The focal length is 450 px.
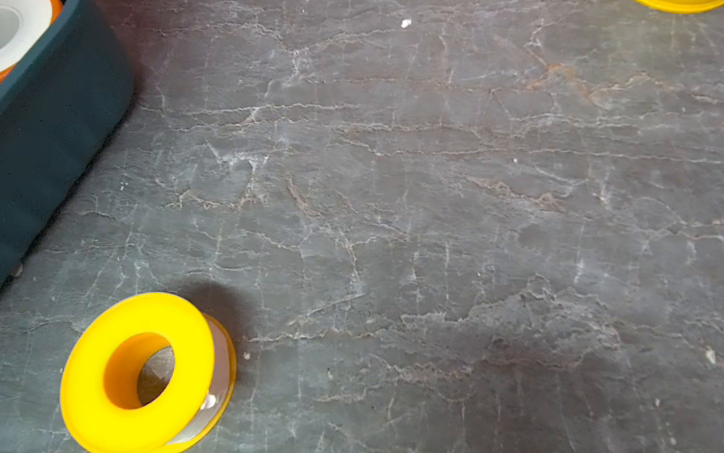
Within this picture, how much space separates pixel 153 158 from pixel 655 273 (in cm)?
26.2

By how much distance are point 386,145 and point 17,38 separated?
176mm

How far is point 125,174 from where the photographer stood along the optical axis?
258mm

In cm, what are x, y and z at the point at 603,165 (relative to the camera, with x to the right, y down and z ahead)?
(12.7, -3.0, 22.3)

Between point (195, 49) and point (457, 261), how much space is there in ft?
0.66

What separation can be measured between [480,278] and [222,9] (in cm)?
23.0

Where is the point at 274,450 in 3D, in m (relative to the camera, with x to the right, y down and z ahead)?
(-0.034, 0.085, 0.191)

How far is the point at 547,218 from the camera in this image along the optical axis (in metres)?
0.22

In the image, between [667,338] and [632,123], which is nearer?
[667,338]

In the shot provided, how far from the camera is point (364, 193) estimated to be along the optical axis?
235 millimetres

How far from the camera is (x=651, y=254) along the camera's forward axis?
0.20 meters

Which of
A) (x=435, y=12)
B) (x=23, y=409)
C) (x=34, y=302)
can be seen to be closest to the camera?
(x=23, y=409)

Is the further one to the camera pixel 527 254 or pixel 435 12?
pixel 435 12

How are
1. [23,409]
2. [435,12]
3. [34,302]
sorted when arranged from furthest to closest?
[435,12], [34,302], [23,409]

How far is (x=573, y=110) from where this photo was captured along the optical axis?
24.0 centimetres

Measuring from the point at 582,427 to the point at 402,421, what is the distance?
0.245ft

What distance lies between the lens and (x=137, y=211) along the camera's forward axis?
24.8 centimetres

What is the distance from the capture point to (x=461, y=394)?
0.19 meters

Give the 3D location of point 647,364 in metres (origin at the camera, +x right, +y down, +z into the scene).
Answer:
(0.124, 0.056, 0.182)

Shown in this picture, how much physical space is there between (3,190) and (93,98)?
0.06m

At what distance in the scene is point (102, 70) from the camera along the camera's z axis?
240mm

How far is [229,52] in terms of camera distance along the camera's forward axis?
0.941ft

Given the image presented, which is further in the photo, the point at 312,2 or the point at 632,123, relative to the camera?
the point at 312,2
